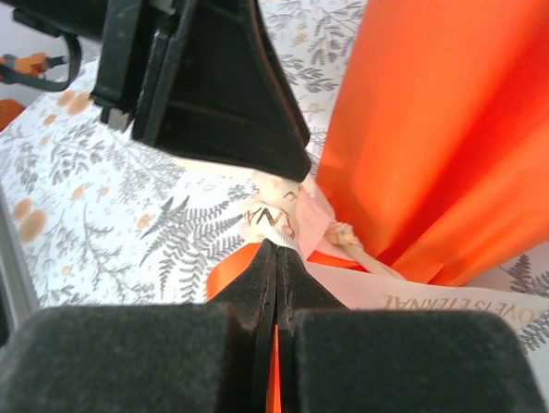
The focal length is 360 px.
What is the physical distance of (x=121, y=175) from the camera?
39.8 centimetres

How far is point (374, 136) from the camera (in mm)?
218

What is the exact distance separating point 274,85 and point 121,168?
30.2 cm

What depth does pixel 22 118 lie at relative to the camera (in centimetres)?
54.7

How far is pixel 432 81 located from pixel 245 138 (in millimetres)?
111

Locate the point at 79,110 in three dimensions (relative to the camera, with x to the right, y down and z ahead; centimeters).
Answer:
(-26.3, -13.0, 49.3)

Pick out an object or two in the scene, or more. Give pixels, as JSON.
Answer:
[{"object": "ribbon", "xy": [447, 306]}]

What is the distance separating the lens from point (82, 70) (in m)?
0.539

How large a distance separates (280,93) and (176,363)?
14.2cm

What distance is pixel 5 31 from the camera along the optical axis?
0.545 meters

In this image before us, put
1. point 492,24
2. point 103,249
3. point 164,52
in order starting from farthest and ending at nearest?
point 103,249 → point 492,24 → point 164,52

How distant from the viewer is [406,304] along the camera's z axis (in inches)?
7.00

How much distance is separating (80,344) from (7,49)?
0.704m

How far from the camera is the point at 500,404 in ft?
0.096

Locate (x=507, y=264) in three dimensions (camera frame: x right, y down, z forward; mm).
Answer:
(143, 35, 219)

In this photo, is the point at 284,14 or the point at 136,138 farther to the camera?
the point at 284,14

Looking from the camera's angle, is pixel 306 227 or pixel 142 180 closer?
pixel 306 227

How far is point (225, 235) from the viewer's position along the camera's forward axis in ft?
1.018
